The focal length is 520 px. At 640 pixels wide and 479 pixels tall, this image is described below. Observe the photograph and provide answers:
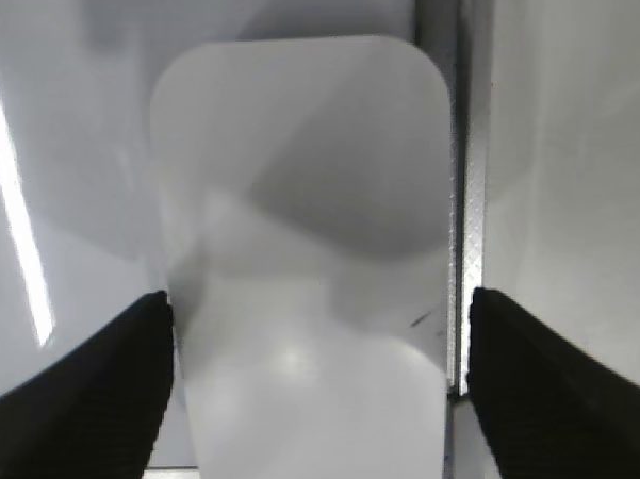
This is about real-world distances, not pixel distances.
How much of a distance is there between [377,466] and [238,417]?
3.7 cm

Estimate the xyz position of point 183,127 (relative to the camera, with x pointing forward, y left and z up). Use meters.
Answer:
(0.109, 0.029, 0.024)

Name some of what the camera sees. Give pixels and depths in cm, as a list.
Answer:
- eraser [299, 191]: 11.0 cm

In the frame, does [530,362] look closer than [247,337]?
Yes

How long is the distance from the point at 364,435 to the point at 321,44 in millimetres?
91

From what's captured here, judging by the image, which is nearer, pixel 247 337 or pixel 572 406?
pixel 572 406

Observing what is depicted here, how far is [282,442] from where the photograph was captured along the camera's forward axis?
0.131 meters

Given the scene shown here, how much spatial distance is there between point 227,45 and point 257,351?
6.8cm

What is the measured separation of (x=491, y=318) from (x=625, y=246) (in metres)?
0.075

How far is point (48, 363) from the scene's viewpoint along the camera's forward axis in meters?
0.166

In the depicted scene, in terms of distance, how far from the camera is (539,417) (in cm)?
8.7

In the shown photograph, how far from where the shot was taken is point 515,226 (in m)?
0.150

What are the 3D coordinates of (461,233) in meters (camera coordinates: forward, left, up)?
(0.143, -0.039, 0.002)

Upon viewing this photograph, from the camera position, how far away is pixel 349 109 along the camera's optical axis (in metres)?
0.106

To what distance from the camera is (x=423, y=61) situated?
0.342 ft

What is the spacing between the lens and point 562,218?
14.9 cm

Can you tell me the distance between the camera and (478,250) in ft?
0.491

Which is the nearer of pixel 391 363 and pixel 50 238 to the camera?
pixel 391 363
